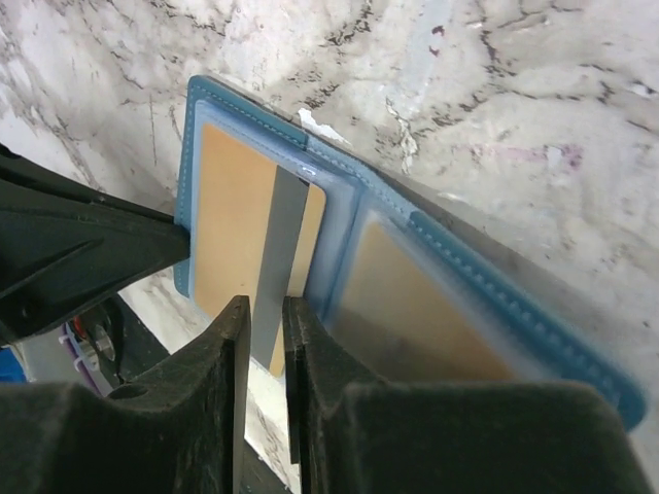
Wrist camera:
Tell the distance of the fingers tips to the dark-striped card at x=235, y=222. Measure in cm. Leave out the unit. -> 3.2
